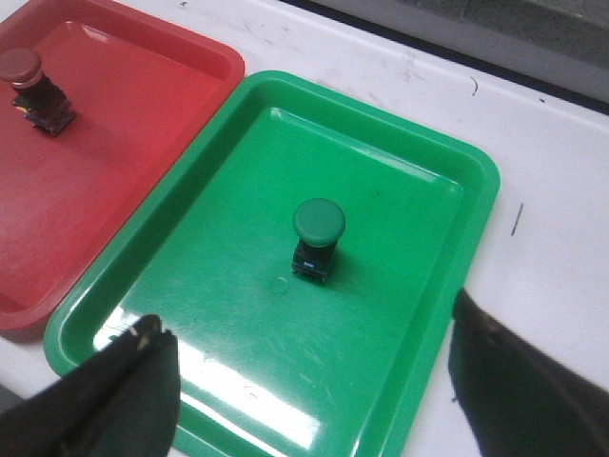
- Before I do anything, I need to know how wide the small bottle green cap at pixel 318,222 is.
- Around 3.6 cm, I'd say.
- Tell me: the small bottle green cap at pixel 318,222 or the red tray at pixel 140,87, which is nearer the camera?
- Should be the small bottle green cap.
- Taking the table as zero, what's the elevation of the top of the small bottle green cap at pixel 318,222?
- Its top is 7.5 cm up.
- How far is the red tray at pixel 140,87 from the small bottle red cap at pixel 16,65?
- ~11.8 cm
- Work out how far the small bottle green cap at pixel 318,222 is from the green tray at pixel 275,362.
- Looks like 11.3 cm.
